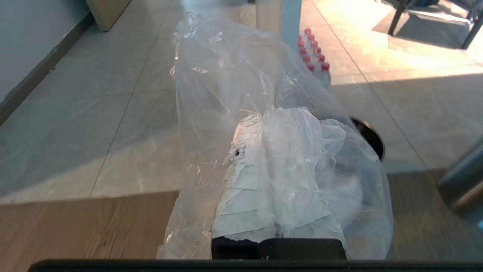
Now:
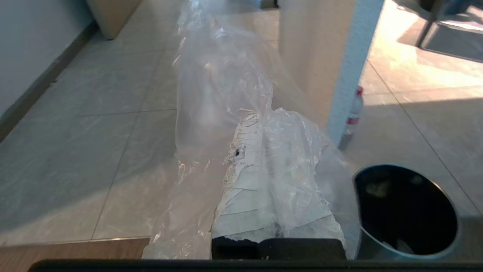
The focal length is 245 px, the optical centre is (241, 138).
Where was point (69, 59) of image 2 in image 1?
[66, 48]
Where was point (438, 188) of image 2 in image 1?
[373, 130]
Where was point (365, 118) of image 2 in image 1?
[336, 95]
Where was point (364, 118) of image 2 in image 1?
[334, 94]
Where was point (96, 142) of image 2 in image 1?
[93, 119]
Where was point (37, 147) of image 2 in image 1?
[39, 124]
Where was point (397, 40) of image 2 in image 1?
[372, 29]
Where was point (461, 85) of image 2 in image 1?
[424, 67]
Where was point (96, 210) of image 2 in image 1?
[93, 174]
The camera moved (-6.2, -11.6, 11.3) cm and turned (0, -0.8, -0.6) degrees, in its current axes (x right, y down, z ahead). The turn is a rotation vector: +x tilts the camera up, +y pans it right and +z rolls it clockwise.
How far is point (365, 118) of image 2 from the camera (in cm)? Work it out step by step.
In image 1: (336, 95)
Lens distortion: small
With the camera's turn undone = (336, 95) rotated by (0, 0.8, 0.6) degrees = (340, 96)
Disparity in x = 340 - 365 = -25 px
Pixels from centre = 340 - 241 = 99 px
Depth = (focal length * move right - pixels from centre * move ahead) / disparity = (245 * (-6.2) - 99 * 11.3) / (-25) = (-1519 - 1118.7) / (-25) = -2637.7 / (-25) = 105.5 cm
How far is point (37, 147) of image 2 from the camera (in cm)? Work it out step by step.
In image 1: (39, 124)
Lens distortion: small
With the camera's turn undone = (39, 124) rotated by (0, 0.8, 0.6) degrees = (45, 122)
Disparity in y = 122 - 147 = -25 px
Pixels from centre = 122 - 138 = -16 px
Depth = (focal length * move down - pixels from centre * move ahead) / disparity = (245 * (-11.6) - (-16) * 11.3) / (-25) = (-2842 - (-180.8)) / (-25) = -2661.2 / (-25) = 106.4 cm
